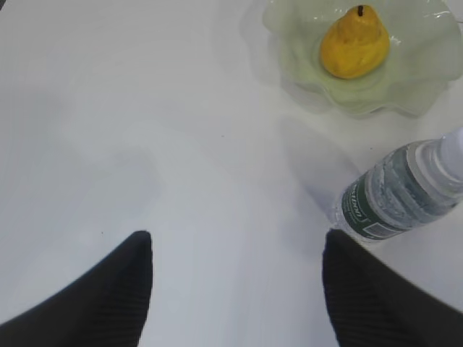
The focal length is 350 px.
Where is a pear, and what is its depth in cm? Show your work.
Position in the image: (354, 42)
Endpoints: (335, 23), (374, 68)
Size in pixels = sqrt((374 - 335)^2 + (68 - 23)^2) = 60 px
True size: about 6.7 cm
Distance from the camera = focal length * true size / size in pixels = 350 * 6.7 / 60 = 39.1 cm
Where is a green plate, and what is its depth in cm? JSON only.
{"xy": [419, 79], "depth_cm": 41.4}
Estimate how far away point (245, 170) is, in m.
0.38
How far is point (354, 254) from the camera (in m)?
0.10
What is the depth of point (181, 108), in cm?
40.6
